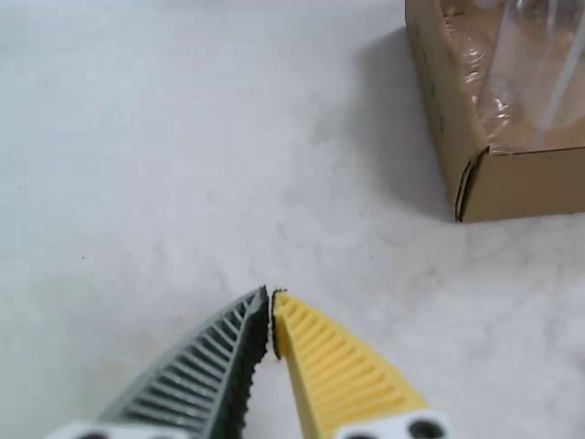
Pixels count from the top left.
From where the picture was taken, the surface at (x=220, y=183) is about 24.4 centimetres away.
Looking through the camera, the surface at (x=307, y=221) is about 21.9 centimetres away.
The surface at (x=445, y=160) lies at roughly 21.1 centimetres from the camera.
